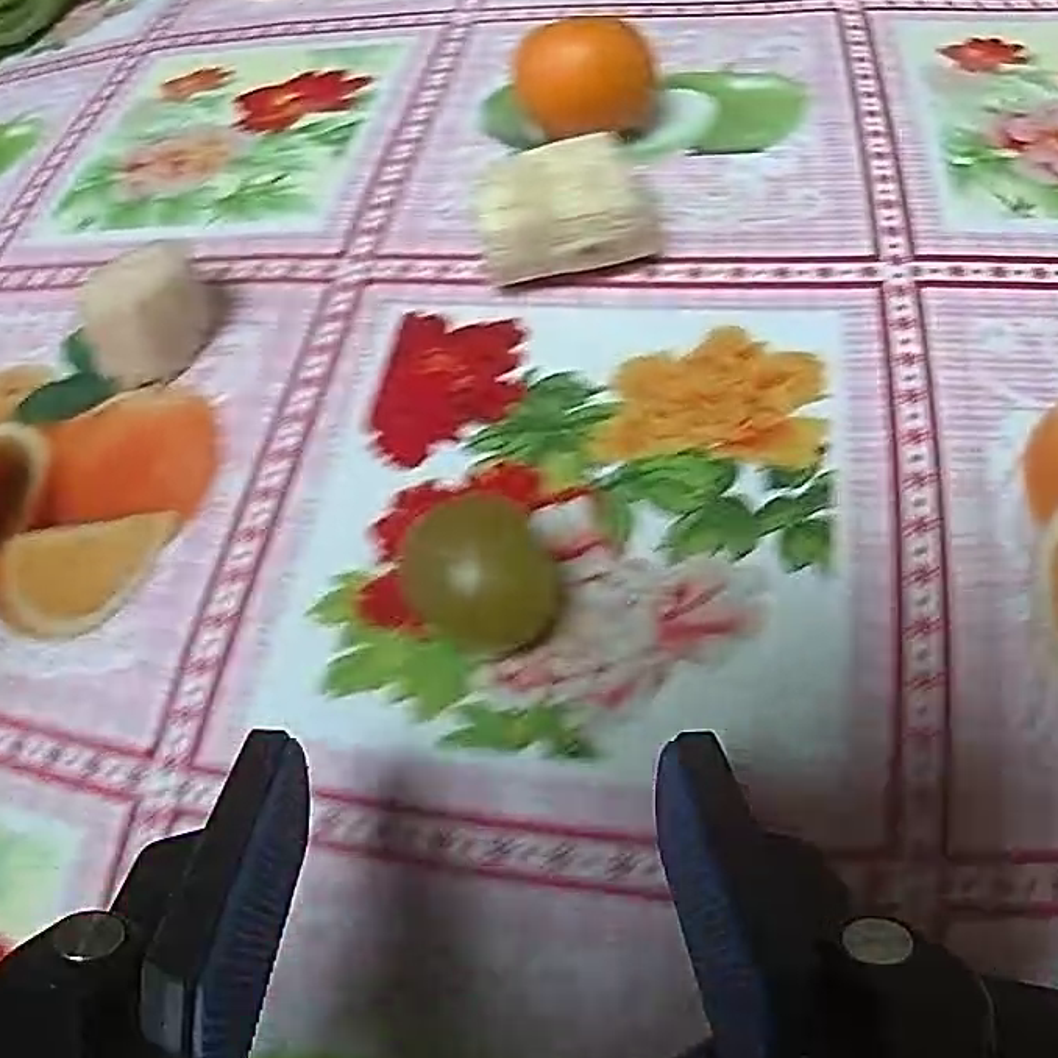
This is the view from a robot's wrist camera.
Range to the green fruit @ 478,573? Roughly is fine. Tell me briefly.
The distance from the camera to the green fruit @ 478,573 is 15 centimetres.
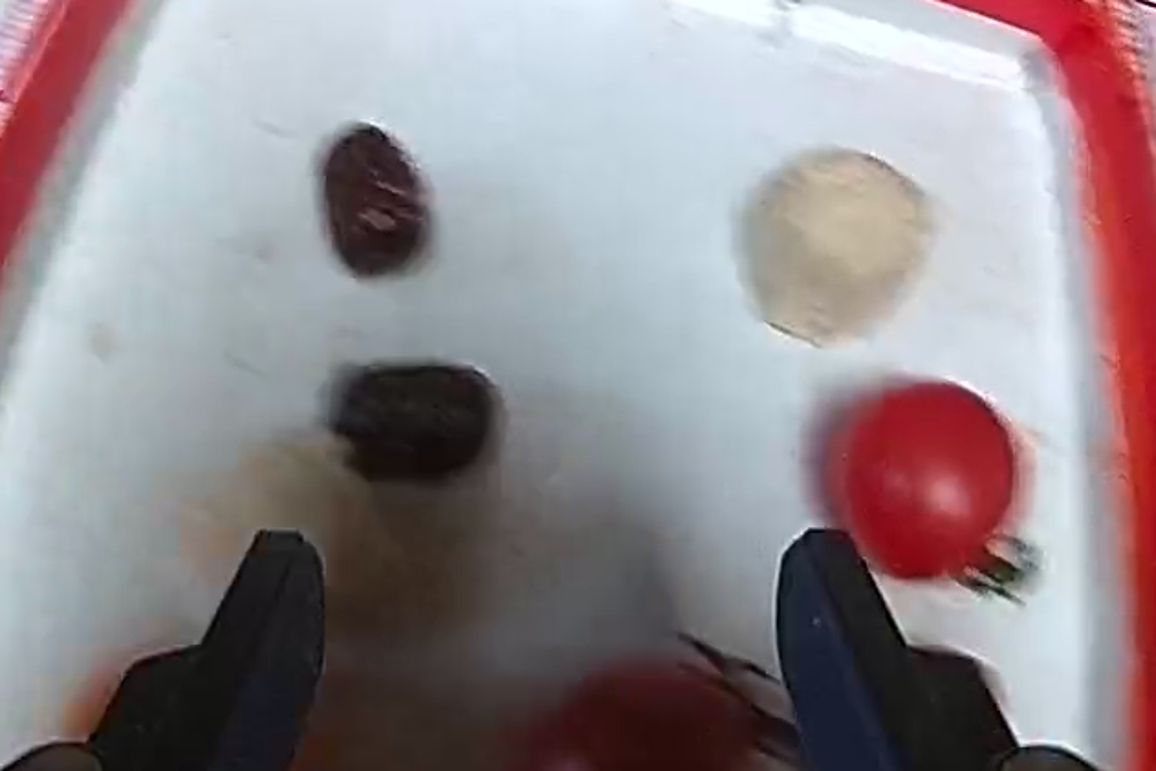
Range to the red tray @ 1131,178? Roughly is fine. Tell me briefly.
The distance from the camera to the red tray @ 1131,178 is 20 centimetres.
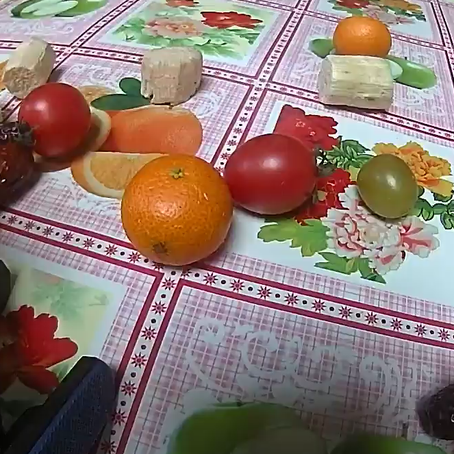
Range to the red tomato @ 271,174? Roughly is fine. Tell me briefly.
The distance from the camera to the red tomato @ 271,174 is 14 centimetres.
